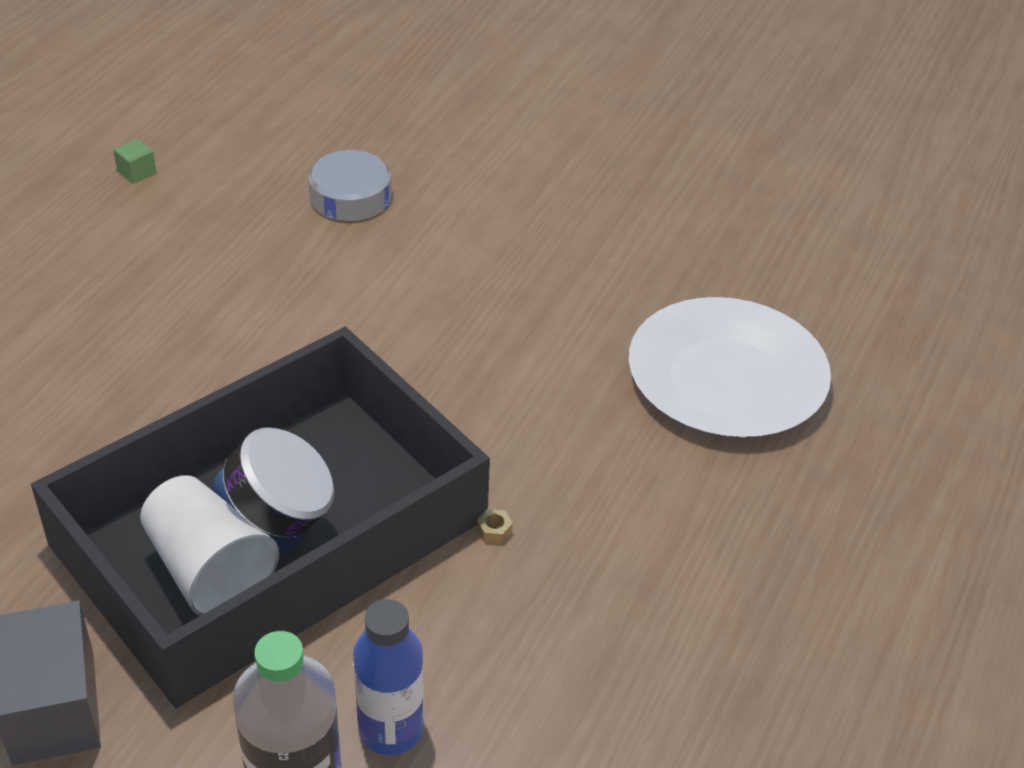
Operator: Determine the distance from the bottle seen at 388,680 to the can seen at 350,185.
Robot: 64.6 cm
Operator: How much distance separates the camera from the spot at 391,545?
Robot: 116.2 cm
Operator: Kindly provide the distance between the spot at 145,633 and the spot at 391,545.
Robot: 20.4 cm
